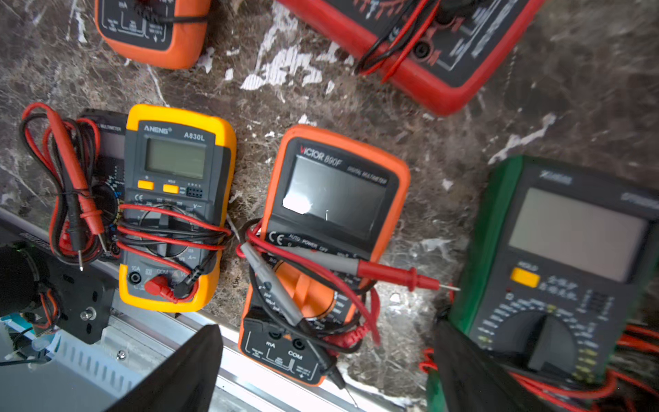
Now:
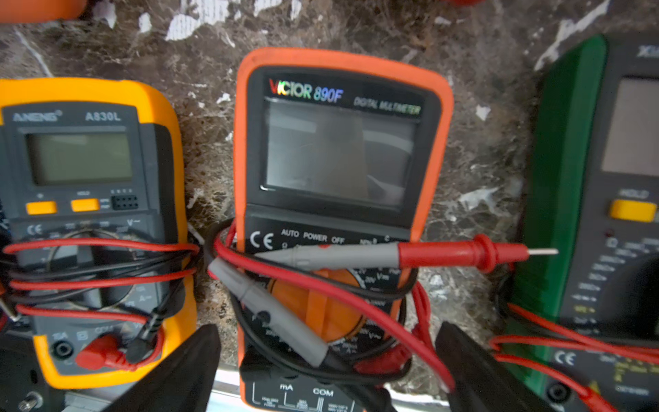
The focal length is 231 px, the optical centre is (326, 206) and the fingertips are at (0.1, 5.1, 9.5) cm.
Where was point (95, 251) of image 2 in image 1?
[170, 219]
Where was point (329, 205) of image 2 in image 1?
[322, 226]
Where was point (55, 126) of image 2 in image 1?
[165, 137]
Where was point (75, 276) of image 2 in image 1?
[154, 232]
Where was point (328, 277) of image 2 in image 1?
[315, 268]
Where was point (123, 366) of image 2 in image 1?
[170, 298]
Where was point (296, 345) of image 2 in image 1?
[283, 310]
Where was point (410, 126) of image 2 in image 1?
[379, 190]
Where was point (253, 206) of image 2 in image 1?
[275, 215]
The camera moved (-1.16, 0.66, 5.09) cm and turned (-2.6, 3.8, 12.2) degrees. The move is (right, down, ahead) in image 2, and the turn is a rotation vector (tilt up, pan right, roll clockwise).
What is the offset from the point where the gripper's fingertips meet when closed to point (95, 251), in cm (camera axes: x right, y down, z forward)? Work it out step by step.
Match in image 1: (170, 219)
Lens distortion: small
Without the rotation = (170, 219) rotated by (2.6, -3.8, -12.2) degrees = (153, 245)
Parallax in x = 153 − 95 = 58 px
Pixels from centre = 153 − 326 = -173 px
Depth = (focal length × move right − pixels from centre × move ahead) ÷ parallax = (231 × (-1.16) − (-173) × 5.09) ÷ 58 = (-267.96 − (-880.57)) ÷ 58 = 612.61 ÷ 58 = 10.6 cm
Right of the camera ≈ -10.6 cm
Down from the camera ≈ 1.9 cm
Offset = (right, down, depth) − fingertips = (-10.6, 1.9, 10.6) − (0.1, 5.1, 9.5) = (-10.7, -3.2, 1.1) cm
If I closed now, would that point be between the fingertips? no
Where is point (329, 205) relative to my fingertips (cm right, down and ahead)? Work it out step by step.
Match in image 1: (322, 226)
Lens distortion: small
Without the rotation = (322, 226) rotated by (2.6, -3.8, -12.2) degrees = (310, 218)
Parallax in x = 310 − 329 = -19 px
Pixels from centre = 310 − 326 = -16 px
Depth = (focal length × move right − pixels from centre × move ahead) ÷ parallax = (231 × (-1.16) − (-16) × 5.09) ÷ (-19) = (-267.96 − (-81.44)) ÷ (-19) = -186.52 ÷ (-19) = 9.8 cm
Right of the camera = (x − centre x) × depth ÷ focal length = (329 − 326) × 9.8 ÷ 231 = 0.1 cm
Down from the camera = (y − centre y) × depth ÷ focal length = (205 − 206) × 9.8 ÷ 231 = 0.0 cm
Offset = (right, down, depth) − fingertips = (0.1, 0.0, 9.8) − (0.1, 5.1, 9.5) = (0.0, -5.1, 0.3) cm
If I closed now, would that point be between the fingertips? no
